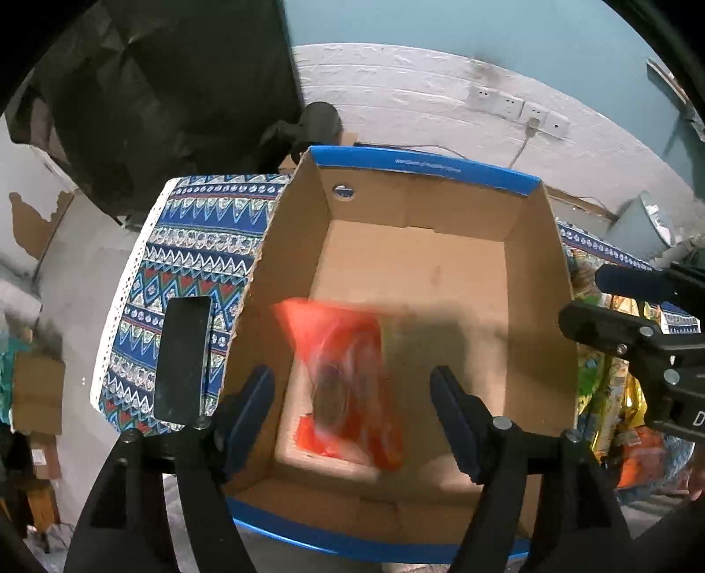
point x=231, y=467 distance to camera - 65 mm
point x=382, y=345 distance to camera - 259 mm
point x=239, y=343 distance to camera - 162 mm
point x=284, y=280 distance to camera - 221 mm
